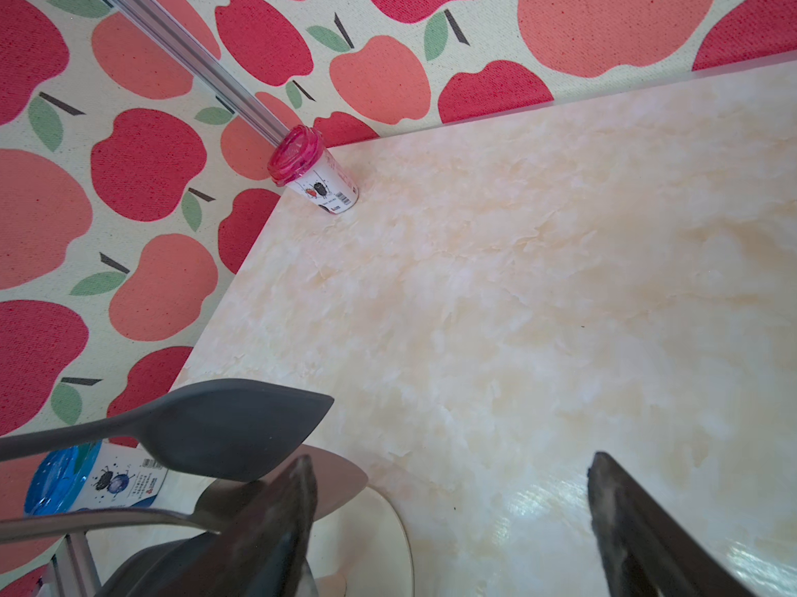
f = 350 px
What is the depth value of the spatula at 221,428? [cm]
18.2 cm
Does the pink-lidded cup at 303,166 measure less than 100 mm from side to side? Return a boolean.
true
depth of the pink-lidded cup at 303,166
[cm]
47.0 cm
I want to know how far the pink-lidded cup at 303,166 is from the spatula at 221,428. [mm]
368 mm
